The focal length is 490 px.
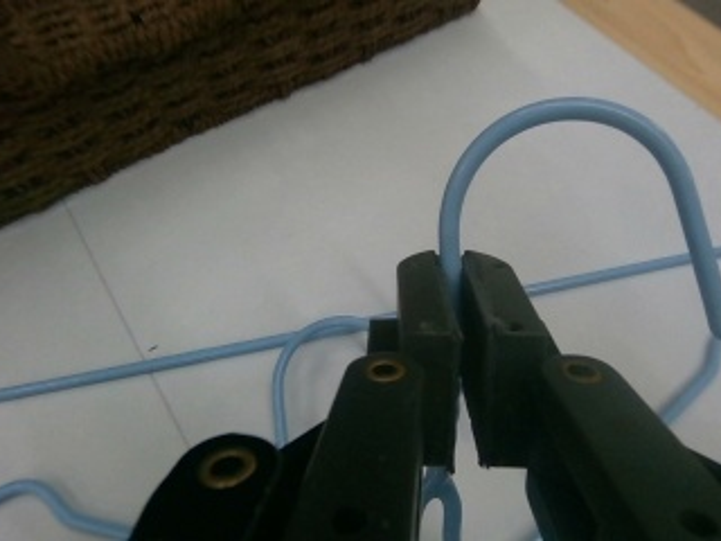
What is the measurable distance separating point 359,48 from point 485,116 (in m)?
0.076

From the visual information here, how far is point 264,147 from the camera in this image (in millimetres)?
246

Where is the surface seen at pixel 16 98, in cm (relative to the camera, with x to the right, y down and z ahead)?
(-12.8, -6.4, 19.4)

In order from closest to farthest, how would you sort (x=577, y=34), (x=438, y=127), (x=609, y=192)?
(x=609, y=192), (x=438, y=127), (x=577, y=34)

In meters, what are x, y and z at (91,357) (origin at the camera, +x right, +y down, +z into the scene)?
(-0.105, 0.034, 0.201)

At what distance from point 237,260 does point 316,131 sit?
79 mm

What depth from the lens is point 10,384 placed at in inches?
7.78

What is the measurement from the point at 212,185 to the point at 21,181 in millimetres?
75

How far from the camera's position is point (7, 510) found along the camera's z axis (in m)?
0.178

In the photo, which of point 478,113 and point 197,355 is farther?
point 478,113

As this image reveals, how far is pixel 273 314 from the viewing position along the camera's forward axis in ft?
0.675

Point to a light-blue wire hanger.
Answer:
(580, 111)

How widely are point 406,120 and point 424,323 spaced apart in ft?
0.628

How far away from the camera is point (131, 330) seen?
20.6 cm

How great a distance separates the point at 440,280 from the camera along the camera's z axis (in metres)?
0.099

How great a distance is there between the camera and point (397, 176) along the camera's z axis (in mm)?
235

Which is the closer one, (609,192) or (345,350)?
(345,350)

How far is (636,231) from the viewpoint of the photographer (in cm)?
21.6
